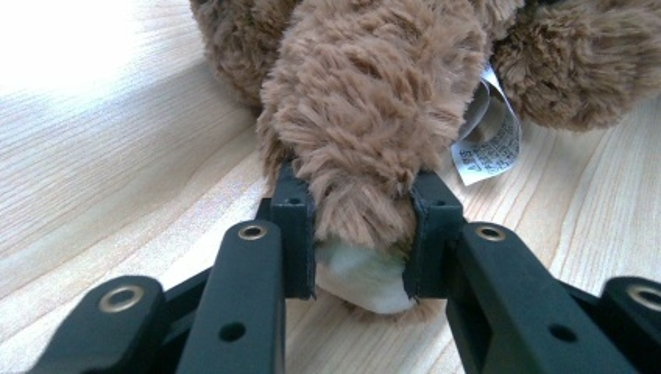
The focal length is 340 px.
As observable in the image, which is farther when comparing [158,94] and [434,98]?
[158,94]

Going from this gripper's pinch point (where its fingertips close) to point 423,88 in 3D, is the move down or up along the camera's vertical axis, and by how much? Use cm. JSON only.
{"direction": "up", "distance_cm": 2.8}

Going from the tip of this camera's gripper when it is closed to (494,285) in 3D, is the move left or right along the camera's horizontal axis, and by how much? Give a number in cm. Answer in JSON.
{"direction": "right", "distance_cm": 1.9}

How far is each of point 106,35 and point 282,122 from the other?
0.147m

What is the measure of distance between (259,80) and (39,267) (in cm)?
10.3

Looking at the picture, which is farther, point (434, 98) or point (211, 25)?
point (211, 25)

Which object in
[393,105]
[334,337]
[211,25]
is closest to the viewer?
[393,105]

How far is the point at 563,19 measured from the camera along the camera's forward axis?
0.458 ft

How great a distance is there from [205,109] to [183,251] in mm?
71

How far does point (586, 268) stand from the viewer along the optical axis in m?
0.147

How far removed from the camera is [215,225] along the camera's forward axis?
0.128 metres

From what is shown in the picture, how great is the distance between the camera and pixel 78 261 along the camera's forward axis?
112 mm

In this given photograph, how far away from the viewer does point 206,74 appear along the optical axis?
0.172m

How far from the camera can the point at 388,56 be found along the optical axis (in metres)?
0.087

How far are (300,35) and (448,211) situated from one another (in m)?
0.063

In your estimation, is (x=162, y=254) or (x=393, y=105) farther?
(x=162, y=254)

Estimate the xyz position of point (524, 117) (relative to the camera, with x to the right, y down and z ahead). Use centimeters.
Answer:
(10.2, -3.7, 17.7)

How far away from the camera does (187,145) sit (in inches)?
5.74

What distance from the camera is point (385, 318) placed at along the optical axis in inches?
4.71

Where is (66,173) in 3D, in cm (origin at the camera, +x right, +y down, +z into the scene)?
(-10.1, -0.5, 12.8)

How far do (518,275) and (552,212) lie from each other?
124 millimetres

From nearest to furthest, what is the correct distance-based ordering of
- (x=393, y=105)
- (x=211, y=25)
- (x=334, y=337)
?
1. (x=393, y=105)
2. (x=334, y=337)
3. (x=211, y=25)

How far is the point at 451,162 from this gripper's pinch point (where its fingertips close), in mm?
77

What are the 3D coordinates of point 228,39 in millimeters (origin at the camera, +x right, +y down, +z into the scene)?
(-42, -61, 140)

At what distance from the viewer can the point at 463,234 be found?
0.074 metres

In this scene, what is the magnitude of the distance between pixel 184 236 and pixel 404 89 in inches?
3.60

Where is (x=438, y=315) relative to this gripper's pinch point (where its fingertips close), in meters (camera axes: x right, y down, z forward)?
(0.027, 0.042, 0.004)
